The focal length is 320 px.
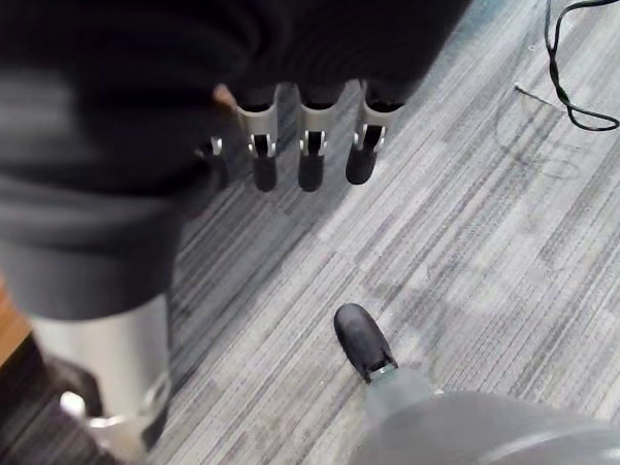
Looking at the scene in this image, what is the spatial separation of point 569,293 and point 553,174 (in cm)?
20.8

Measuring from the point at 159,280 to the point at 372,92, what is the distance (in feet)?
0.286

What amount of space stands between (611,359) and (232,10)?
672mm

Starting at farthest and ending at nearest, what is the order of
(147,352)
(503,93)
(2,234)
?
1. (503,93)
2. (147,352)
3. (2,234)

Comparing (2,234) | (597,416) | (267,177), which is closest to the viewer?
(2,234)

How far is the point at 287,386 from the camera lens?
507 mm

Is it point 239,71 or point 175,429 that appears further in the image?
point 175,429

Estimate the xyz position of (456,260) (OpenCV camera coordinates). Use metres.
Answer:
(0.247, 0.048, 0.548)

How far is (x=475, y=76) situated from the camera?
64.5 cm

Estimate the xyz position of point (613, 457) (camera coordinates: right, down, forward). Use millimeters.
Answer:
(140, 104, 142)

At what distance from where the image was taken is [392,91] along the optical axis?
0.096m

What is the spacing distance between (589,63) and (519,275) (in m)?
0.443

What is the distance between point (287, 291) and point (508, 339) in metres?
0.359

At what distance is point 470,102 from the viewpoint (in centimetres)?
63.1

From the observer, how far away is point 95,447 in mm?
468

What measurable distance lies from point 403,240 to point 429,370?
0.703 feet

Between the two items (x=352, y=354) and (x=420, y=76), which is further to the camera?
(x=352, y=354)

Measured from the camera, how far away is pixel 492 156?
59.9 cm

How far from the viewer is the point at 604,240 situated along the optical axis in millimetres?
540

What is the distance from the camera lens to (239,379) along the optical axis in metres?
0.516

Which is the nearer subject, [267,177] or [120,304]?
[120,304]

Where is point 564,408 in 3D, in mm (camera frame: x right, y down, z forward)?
(372, 258, 461)

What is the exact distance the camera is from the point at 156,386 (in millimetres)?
87
